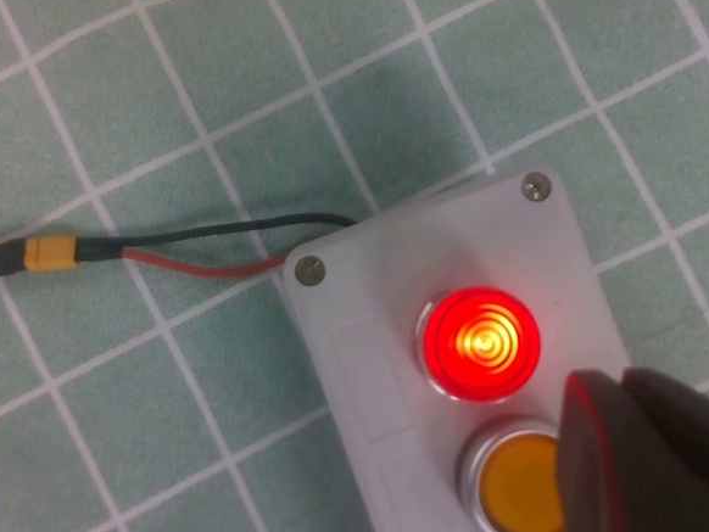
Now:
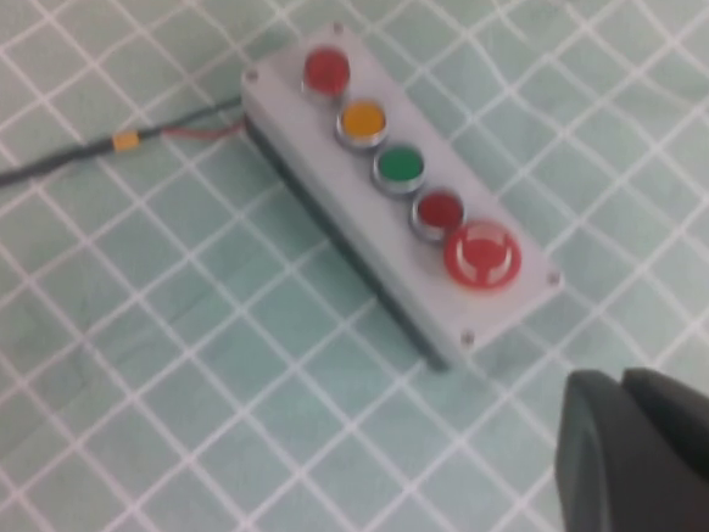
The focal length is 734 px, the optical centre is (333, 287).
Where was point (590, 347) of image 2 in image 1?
out of view
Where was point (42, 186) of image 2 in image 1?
out of view
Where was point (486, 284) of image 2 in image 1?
out of view
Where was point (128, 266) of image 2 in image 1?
[2, 509]
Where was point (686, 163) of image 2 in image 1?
out of view
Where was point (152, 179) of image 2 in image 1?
[87, 341]
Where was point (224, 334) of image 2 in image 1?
out of view
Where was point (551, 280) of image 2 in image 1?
out of view
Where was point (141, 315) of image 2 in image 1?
out of view
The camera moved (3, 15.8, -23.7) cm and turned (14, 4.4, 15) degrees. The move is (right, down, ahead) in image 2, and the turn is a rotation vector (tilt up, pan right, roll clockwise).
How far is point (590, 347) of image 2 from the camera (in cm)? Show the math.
Match in image 1: out of view, so can't triangulate
Estimated depth ≈ 42.9 cm
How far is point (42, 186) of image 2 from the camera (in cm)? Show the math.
Match in image 1: out of view, so can't triangulate
Estimated depth ≈ 44.3 cm
